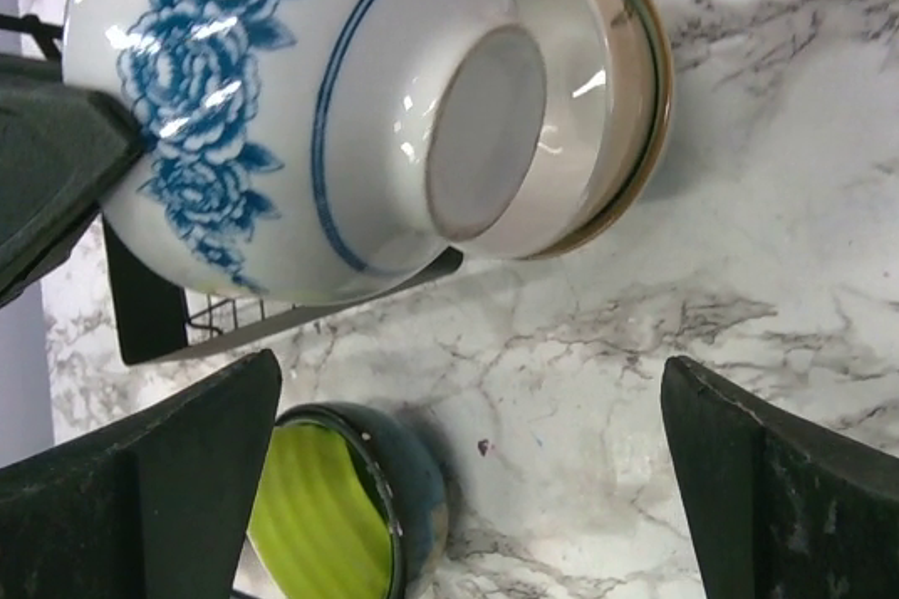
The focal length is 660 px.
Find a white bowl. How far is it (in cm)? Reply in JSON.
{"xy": [316, 49], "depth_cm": 11.4}
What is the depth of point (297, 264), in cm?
13.4
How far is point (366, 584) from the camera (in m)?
0.302
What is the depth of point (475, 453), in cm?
36.2
